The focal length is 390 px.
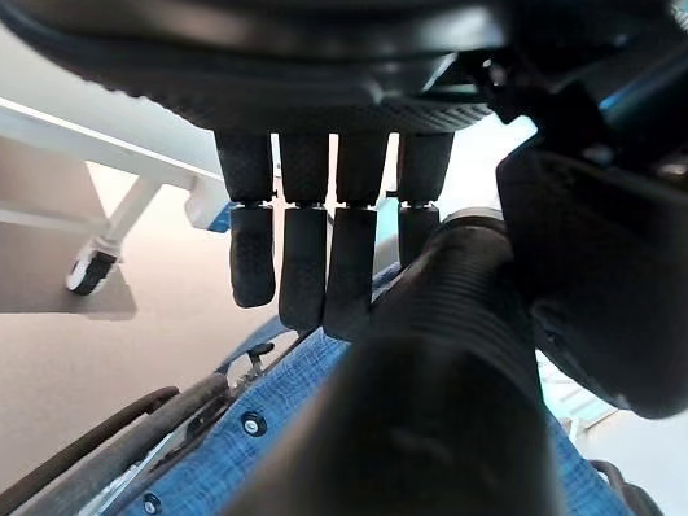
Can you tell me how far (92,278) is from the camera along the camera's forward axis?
0.560m

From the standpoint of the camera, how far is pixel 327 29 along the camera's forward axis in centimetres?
4.9

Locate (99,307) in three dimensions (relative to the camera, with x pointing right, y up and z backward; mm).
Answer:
(-355, -73, -571)

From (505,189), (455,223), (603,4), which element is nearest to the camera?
(603,4)

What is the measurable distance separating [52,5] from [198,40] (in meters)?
0.016

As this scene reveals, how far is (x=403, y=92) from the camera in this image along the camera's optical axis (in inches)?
2.39

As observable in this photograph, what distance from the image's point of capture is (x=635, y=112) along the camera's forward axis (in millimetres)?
48

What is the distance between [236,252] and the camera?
126 mm

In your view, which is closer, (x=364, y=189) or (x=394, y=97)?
(x=394, y=97)

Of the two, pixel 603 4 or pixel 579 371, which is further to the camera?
pixel 579 371

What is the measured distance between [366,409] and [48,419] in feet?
1.738

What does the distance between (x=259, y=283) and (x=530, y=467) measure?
9.9 cm

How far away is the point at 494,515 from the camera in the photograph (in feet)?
0.116

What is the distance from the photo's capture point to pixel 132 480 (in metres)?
0.104

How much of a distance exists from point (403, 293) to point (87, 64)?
5.5 cm

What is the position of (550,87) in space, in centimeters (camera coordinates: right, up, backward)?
(2.6, 2.2, -5.1)

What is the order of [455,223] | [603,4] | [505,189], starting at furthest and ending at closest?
1. [455,223]
2. [505,189]
3. [603,4]

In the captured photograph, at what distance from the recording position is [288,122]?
0.227 ft

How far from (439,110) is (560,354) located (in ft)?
0.156

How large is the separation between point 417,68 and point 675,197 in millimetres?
36

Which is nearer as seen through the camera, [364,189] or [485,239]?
[485,239]

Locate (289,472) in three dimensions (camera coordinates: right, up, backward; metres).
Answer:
(-0.006, -0.023, -0.042)

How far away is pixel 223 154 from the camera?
11.1 centimetres
